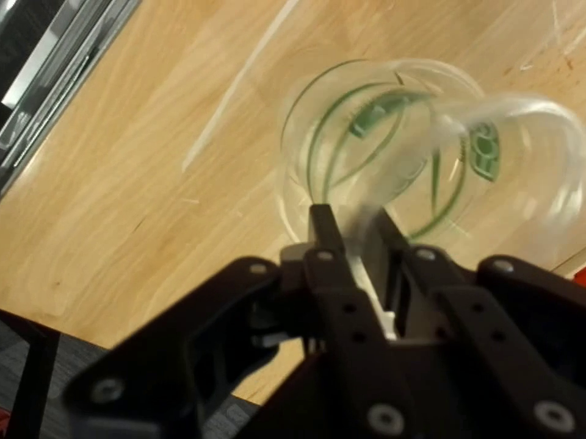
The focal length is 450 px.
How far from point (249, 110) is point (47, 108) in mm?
114

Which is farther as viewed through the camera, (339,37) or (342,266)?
(339,37)

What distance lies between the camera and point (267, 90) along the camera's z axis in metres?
0.264

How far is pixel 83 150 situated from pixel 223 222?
0.098 metres

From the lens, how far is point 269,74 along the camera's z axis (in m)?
0.260

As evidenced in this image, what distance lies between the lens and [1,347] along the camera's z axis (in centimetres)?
138.4

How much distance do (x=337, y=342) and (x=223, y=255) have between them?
245 millimetres

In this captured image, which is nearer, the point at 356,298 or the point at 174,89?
the point at 356,298

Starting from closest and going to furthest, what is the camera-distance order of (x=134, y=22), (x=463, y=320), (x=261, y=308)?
(x=463, y=320) → (x=261, y=308) → (x=134, y=22)

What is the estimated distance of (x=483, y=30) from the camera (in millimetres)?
276

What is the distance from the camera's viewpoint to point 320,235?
14.2 cm

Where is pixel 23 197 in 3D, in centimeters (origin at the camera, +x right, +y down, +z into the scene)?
(-16.2, -1.3, 26.3)

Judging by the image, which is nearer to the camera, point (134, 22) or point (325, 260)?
point (325, 260)

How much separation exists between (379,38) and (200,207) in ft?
0.499

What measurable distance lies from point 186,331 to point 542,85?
31.2cm

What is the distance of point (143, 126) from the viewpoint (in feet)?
0.847

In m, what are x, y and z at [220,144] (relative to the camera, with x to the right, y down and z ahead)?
(-0.045, -0.046, 0.275)

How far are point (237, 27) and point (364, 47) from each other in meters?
0.076

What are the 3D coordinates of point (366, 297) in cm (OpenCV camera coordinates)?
(1.6, 1.7, 10.0)

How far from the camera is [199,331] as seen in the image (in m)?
0.094

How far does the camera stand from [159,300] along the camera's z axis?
1.078 ft

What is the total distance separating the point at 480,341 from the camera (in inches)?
3.35

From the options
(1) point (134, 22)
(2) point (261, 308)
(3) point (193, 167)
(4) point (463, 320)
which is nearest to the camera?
(4) point (463, 320)
